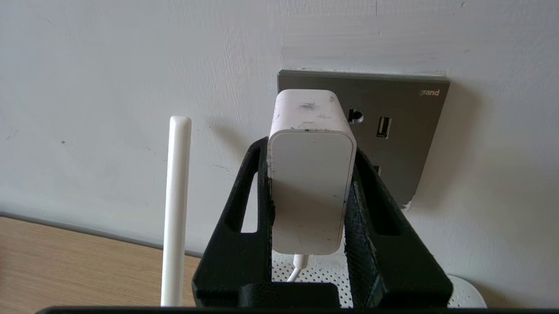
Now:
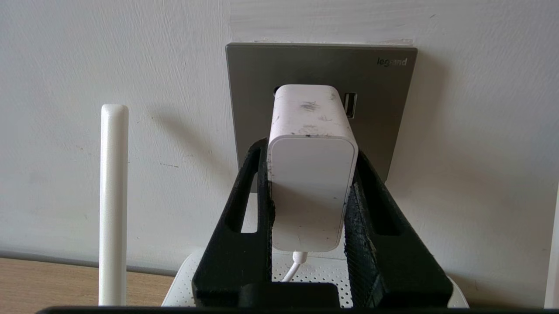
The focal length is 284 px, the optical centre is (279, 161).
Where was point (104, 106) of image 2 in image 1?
[172, 118]
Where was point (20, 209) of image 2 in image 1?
[97, 195]
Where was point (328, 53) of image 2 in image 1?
[367, 82]
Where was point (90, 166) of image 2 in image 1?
[154, 164]
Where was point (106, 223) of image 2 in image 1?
[170, 214]
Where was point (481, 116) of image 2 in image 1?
[511, 142]
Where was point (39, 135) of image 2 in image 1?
[117, 136]
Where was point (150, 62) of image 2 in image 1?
[211, 81]
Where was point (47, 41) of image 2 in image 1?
[130, 63]
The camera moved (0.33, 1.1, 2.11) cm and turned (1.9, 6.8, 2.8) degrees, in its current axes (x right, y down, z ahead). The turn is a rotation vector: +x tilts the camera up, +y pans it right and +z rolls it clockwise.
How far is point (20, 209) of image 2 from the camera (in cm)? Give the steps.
In image 1: (97, 195)
Lens distortion: small
Without the rotation = (97, 195) rotated by (-1.9, -6.8, -2.8) degrees = (46, 219)
Disparity in x = 46 - 20 = 26 px
Pixels from centre = 46 - 279 = -233 px
Depth = (focal length * move right - pixels from centre * move ahead) / disparity = (284 * 0.33 - (-233) * 2.11) / 26 = (93.72 - (-491.63)) / 26 = 585.35 / 26 = 22.5 cm
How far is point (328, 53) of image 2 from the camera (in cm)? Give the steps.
In image 1: (367, 82)
Lens distortion: small
Without the rotation = (367, 82) rotated by (-1.9, -6.8, -2.8) degrees = (327, 91)
Disparity in y = 91 - 53 = 38 px
Pixels from centre = 91 - 161 = -70 px
Depth = (focal length * move down - pixels from centre * move ahead) / disparity = (284 * 1.1 - (-70) * 2.11) / 38 = (312.4 - (-147.7)) / 38 = 460.1 / 38 = 12.1 cm
